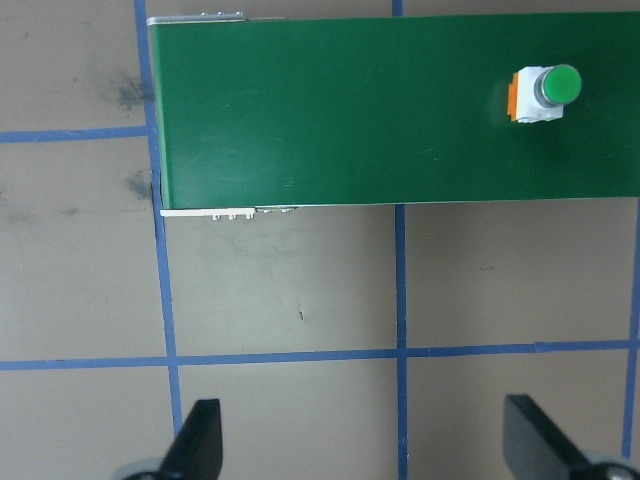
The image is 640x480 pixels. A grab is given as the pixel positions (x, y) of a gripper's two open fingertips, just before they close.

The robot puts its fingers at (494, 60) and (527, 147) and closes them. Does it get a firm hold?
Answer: No

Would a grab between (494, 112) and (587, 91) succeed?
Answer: Yes

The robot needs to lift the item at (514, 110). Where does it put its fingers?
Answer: [[526, 47], [554, 137]]

